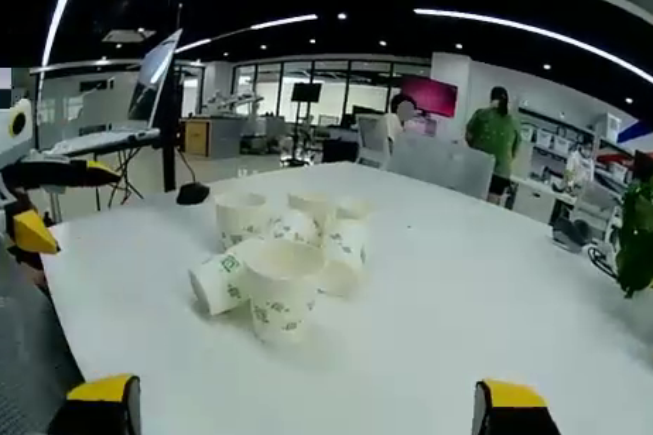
Which half of the photo would a careless crop have to discard to lose the laptop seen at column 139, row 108, left or right? Answer in JSON.
Answer: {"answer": "left"}
For someone standing opposite the camera and facing it, is the laptop to their right or left of the cup? Answer in JSON.
Answer: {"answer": "right"}
